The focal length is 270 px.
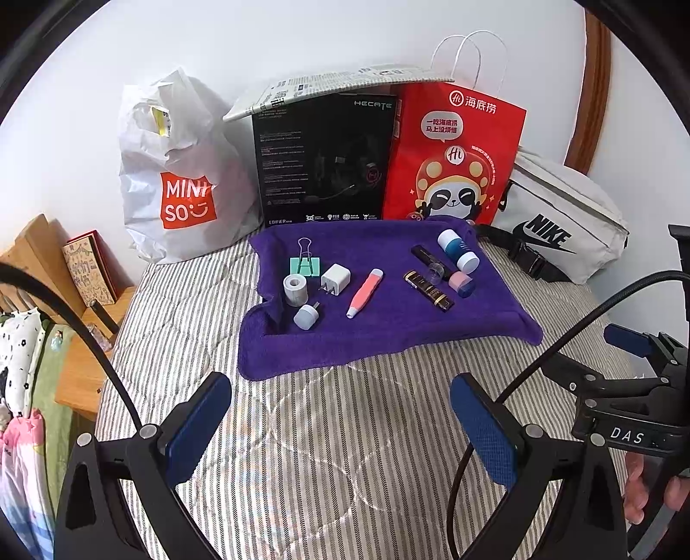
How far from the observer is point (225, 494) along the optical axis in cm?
18.5

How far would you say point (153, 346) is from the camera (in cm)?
28.6

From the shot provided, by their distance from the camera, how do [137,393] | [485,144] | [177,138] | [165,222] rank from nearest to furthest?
[177,138] → [137,393] → [165,222] → [485,144]

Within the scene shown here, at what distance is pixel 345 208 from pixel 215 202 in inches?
8.47

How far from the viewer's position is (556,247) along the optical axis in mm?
381

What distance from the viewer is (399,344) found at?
0.286 meters

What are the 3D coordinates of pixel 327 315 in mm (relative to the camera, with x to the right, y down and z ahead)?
(-17, 20, 326)

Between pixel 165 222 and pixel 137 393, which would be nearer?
pixel 137 393

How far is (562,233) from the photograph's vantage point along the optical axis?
36.0cm

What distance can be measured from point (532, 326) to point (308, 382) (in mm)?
304

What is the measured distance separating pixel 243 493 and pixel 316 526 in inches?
2.95

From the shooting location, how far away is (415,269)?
38.4cm

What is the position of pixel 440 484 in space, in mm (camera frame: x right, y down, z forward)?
(96, 180, 197)

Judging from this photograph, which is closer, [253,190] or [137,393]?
[137,393]

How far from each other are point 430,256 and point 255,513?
40.3 centimetres

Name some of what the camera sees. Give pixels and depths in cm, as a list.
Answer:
- little grey cap [306,318]: 29.9 cm
- green binder clip [305,264]: 36.1 cm
- white charger plug [335,279]: 33.2 cm
- white Miniso bag [181,181]: 28.3 cm
- striped bed [328,431]: 23.8 cm
- black box [324,160]: 36.4 cm

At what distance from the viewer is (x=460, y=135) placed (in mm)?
329

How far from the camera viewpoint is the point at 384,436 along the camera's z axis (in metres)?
0.235
